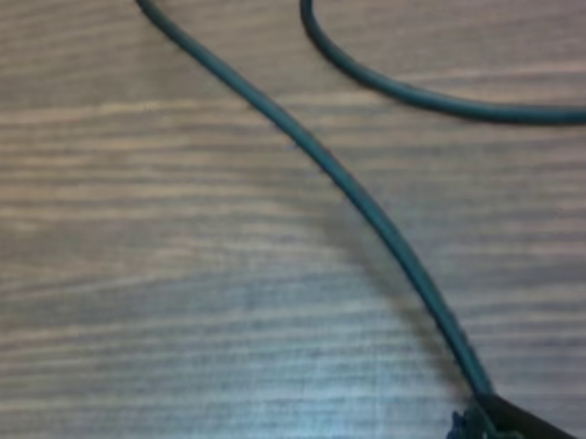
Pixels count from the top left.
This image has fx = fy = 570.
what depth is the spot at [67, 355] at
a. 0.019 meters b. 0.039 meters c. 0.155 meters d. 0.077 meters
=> c
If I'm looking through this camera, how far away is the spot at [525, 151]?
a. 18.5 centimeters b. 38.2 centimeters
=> a
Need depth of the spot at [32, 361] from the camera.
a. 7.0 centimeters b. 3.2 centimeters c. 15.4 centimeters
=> c
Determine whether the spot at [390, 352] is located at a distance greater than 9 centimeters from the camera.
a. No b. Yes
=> b
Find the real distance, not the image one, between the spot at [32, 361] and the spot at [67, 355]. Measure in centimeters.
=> 1.1 centimeters
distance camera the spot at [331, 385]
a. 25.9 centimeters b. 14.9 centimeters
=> b
